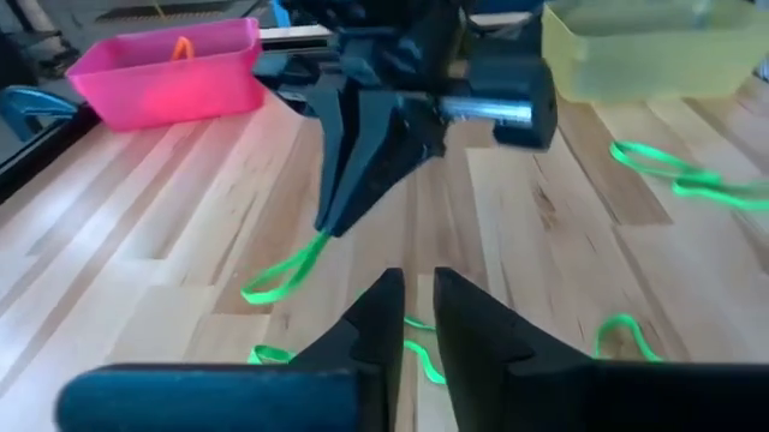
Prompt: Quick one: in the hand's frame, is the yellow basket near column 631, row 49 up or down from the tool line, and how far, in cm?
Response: 8 centimetres up

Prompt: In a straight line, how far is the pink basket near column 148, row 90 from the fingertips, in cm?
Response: 41 centimetres

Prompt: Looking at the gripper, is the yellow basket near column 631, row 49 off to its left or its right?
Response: Right

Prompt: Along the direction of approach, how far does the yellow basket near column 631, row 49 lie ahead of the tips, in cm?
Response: 29 centimetres

